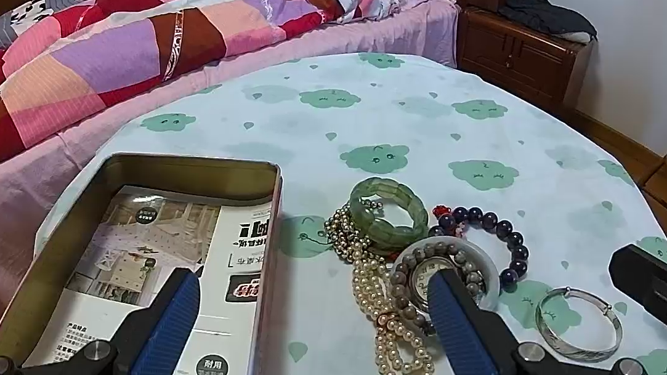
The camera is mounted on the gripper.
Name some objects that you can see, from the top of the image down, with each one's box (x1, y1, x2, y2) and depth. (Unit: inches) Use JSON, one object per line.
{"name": "wooden nightstand", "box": [456, 7, 594, 117], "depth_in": 46.7}
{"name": "green jade bracelet", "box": [349, 177, 428, 256], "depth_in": 10.2}
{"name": "black bead bracelet", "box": [428, 205, 529, 291], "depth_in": 10.8}
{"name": "silver bangle", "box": [535, 287, 623, 363], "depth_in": 7.5}

